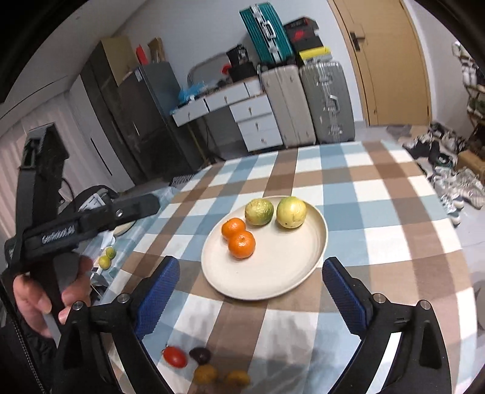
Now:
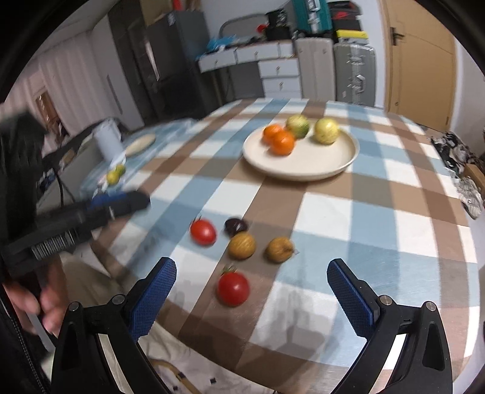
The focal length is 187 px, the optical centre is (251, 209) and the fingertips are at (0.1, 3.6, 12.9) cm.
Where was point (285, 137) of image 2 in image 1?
[243, 240]
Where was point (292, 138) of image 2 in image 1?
[251, 237]
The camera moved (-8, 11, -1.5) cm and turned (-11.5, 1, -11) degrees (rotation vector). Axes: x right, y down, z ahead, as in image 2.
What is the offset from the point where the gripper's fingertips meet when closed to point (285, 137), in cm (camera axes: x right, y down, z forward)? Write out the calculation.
Match in image 1: (243, 240)
Lens distortion: too large to triangulate
Estimated depth ≈ 30.3 cm
Right of the camera ≈ 6.0 cm
Down from the camera ≈ -12.5 cm
From the fingertips = (right, down, depth) - fingertips = (6.0, -12.5, 30.3) - (0.1, 3.6, 12.9) = (5.9, -16.1, 17.4) cm
Between the fingers? no
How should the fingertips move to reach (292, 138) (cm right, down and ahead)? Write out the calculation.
Match in image 1: (251, 237)
Lens distortion: too large to triangulate
Estimated depth ≈ 30.7 cm
Right of the camera ≈ 7.2 cm
Down from the camera ≈ -12.4 cm
From the fingertips = (right, down, depth) - fingertips = (7.2, -12.4, 30.7) - (0.1, 3.6, 12.9) = (7.1, -16.0, 17.8) cm
Between the fingers? no
